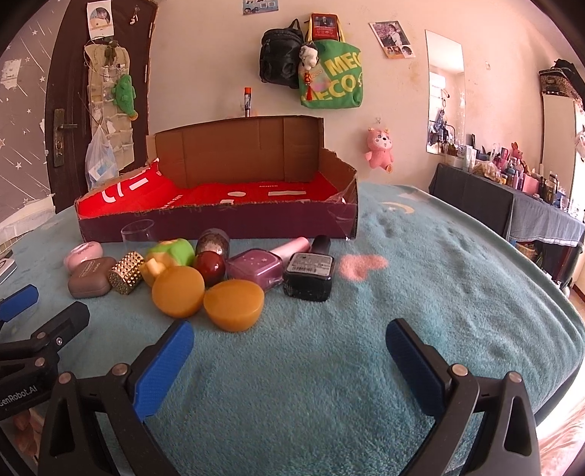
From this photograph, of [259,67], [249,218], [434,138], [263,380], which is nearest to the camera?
[263,380]

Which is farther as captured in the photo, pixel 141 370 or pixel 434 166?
pixel 434 166

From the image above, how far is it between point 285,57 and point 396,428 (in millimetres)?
1234

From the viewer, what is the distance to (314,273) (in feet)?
0.494

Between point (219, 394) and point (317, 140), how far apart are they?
1.448 ft

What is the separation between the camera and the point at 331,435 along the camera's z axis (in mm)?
70

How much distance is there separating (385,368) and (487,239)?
28.4 centimetres

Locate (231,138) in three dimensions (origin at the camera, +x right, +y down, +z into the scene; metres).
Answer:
(-0.121, -0.199, 0.425)

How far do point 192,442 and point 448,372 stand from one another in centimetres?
10.5

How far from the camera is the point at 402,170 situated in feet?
4.116

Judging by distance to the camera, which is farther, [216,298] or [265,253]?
[265,253]

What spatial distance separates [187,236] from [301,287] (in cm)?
15.1

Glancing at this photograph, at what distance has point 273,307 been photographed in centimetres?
14.8

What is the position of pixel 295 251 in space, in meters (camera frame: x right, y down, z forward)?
(0.003, 0.011, 0.195)

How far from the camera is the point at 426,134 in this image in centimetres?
114.5

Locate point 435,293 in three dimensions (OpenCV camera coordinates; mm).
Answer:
(114, 42, 156)

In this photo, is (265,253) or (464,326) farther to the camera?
(265,253)

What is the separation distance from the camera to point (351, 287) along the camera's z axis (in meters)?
0.164

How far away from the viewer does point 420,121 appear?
1.116 m

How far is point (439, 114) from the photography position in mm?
1076

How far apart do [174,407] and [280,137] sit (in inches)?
17.64

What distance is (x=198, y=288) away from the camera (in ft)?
0.451

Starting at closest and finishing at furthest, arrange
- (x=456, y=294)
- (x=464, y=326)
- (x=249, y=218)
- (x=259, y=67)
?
(x=464, y=326) < (x=456, y=294) < (x=249, y=218) < (x=259, y=67)
